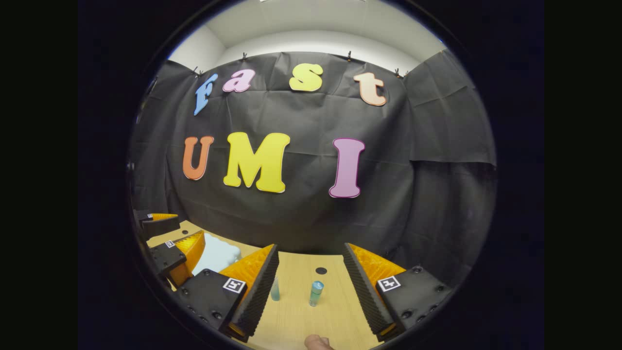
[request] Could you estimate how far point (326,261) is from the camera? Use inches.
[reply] 29.7 in.
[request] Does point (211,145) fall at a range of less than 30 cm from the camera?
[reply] No.
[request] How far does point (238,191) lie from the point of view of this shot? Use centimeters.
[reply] 77.3 cm.
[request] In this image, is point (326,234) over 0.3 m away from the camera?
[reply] Yes.
